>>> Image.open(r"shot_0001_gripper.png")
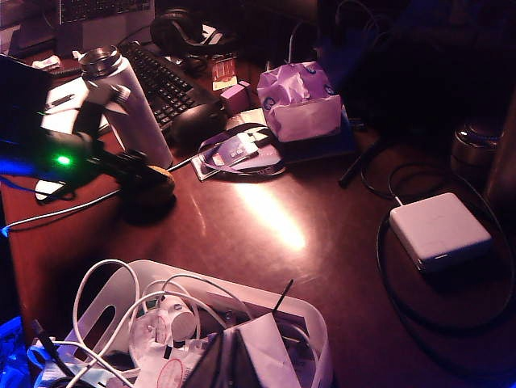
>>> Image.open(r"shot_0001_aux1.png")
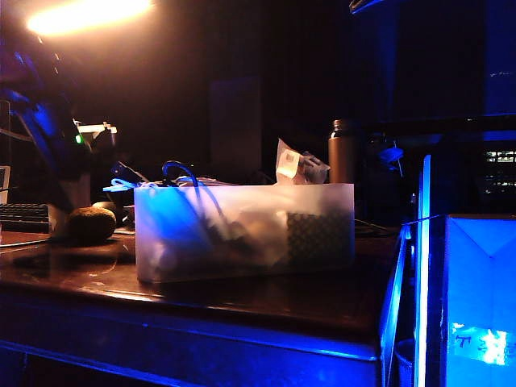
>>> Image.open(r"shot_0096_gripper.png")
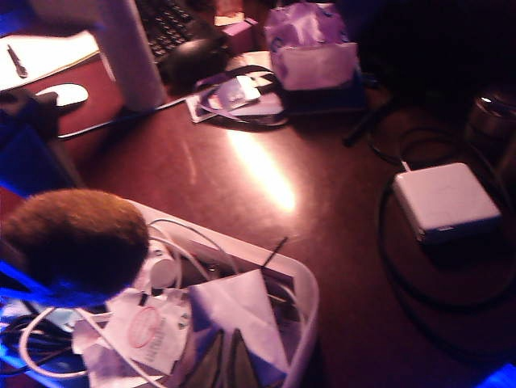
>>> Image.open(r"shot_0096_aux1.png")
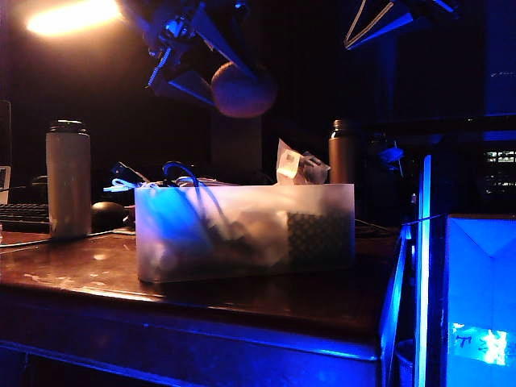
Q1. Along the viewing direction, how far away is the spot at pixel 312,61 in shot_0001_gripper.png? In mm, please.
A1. 628 mm

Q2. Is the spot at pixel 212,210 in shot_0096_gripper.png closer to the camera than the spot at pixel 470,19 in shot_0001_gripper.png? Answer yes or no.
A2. yes

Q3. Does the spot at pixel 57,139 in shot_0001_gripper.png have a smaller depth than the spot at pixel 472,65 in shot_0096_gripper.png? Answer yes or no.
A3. yes

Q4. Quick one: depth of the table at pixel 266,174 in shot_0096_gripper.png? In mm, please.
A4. 466 mm

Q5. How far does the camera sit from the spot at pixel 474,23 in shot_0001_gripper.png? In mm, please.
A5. 643 mm

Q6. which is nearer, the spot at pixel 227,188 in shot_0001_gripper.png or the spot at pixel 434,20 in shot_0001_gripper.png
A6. the spot at pixel 227,188 in shot_0001_gripper.png

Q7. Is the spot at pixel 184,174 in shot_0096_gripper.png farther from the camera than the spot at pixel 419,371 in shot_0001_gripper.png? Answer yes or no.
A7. yes

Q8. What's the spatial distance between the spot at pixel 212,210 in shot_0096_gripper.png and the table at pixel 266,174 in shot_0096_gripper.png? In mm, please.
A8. 83 mm

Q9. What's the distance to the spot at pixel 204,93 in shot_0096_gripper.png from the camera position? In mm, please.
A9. 572 mm

